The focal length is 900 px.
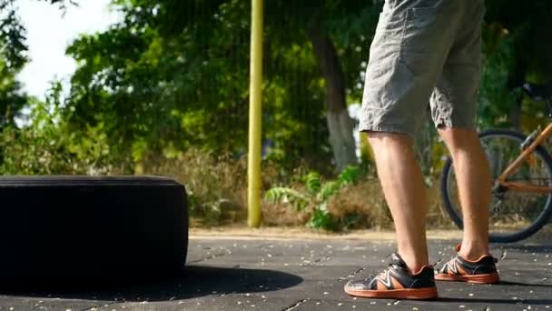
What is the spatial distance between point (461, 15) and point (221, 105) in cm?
549

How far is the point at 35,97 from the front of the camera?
8984mm

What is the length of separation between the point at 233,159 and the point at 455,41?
484cm

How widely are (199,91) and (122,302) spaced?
18.4ft

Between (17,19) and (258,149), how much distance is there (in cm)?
212

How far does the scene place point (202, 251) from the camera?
5.09 metres

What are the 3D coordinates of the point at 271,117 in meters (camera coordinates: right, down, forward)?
(-0.05, -0.39, 9.24)

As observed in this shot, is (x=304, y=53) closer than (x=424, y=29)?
No

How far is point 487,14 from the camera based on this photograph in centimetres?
708

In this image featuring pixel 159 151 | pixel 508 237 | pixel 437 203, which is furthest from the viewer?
pixel 159 151

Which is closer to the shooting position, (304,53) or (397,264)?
(397,264)

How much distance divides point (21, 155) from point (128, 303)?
214 inches

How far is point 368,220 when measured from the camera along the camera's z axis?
23.3 feet

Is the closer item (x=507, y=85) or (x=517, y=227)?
(x=517, y=227)

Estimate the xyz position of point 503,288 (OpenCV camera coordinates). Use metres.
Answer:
(0.86, 0.50, 3.42)

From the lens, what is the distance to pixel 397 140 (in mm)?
3197

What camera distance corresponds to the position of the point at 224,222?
299 inches

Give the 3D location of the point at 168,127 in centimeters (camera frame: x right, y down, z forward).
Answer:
(-105, -27, 886)

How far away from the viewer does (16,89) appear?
14.5 m

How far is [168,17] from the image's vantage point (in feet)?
28.7

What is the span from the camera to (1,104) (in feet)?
33.9

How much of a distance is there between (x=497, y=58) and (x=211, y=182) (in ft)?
8.67

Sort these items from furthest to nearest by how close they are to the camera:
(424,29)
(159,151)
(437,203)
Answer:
(159,151), (437,203), (424,29)
